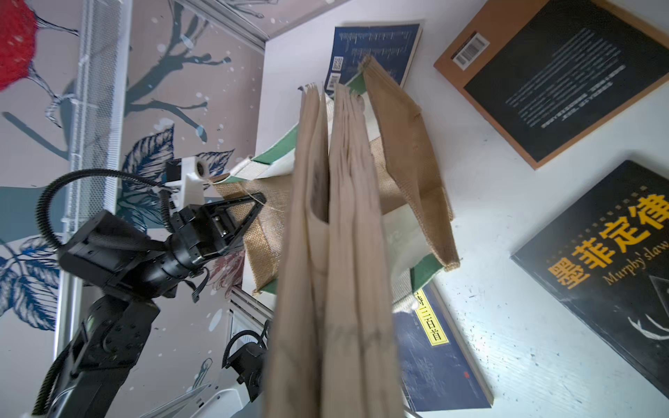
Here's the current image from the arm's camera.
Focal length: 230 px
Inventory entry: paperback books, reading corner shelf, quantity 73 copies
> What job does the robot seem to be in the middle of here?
It seems to be handling an open burlap bag on a table with books around it, perhaps to pack them.
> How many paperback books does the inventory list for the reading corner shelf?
The inventory lists 73 copies.
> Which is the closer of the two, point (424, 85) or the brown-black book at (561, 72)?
brown-black book at (561, 72)
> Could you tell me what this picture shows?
A black robot arm reaches toward an open burlap bag on a white table with several books lying around it, while blurred tan shapes fill the middle of the view.
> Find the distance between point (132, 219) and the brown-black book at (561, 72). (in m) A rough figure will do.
0.82
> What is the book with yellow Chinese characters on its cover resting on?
It is lying on a white tabletop.
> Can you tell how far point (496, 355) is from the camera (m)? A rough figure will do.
0.32
